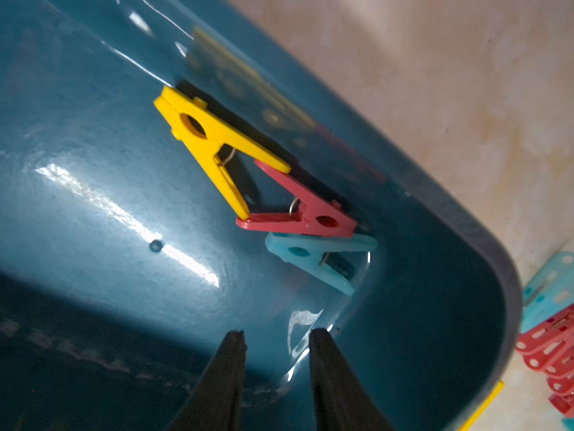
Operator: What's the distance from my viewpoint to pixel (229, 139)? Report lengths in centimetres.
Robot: It's roughly 9.5 centimetres from the lens.
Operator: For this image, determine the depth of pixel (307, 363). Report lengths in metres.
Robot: Roughly 0.153 metres from the viewpoint.
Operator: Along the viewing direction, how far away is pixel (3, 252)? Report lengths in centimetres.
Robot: Depth: 10.1 centimetres.
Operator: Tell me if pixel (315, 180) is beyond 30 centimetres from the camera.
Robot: no
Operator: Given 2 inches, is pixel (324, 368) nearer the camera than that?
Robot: no
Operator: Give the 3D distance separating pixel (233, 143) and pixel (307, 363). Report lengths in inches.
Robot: roughly 5.2 inches
